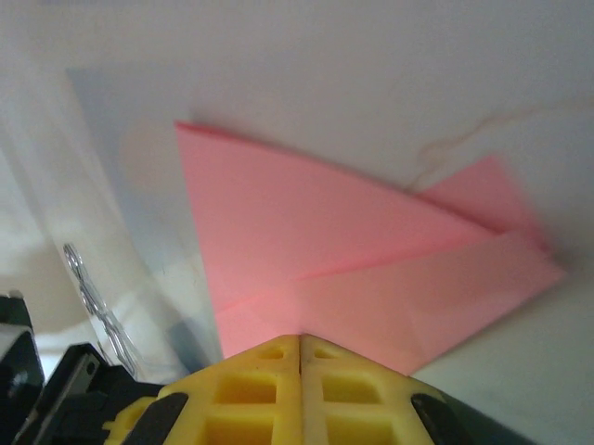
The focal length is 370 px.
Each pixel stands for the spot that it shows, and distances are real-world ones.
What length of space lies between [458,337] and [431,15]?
0.047 meters

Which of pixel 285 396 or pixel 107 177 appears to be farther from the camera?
pixel 107 177

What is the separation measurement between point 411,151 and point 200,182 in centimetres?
7.0

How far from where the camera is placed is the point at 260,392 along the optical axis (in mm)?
73

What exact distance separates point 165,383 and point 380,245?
278mm

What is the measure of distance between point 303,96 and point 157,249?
0.413 feet

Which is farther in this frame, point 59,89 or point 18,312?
point 59,89

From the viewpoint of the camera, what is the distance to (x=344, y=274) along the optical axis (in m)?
0.073

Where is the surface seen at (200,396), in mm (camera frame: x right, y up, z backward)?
(-17, -30, -63)

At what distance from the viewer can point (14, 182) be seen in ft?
1.980

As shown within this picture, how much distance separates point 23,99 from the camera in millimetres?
306

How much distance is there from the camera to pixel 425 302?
6.0cm

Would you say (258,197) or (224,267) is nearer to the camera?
(258,197)

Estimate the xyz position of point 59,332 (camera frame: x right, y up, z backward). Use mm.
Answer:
(-421, -197, -646)

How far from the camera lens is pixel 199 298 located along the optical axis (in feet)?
0.482

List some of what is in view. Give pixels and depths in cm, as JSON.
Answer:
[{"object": "paper plane", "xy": [353, 260], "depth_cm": 7.0}]

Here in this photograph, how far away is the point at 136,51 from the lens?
107mm

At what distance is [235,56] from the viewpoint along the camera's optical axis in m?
0.074
